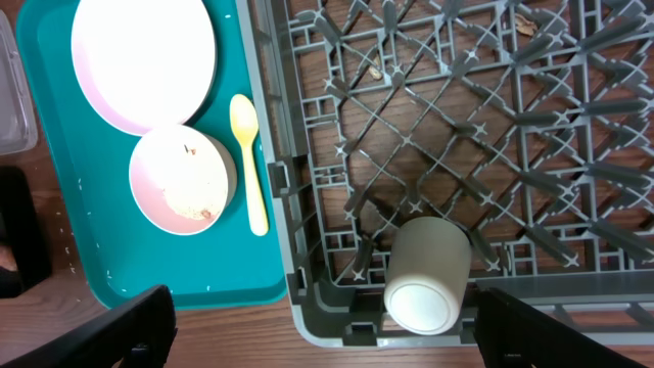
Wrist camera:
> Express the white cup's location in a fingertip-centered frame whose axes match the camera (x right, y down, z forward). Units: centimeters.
(8.8, 2.1, 17.3)
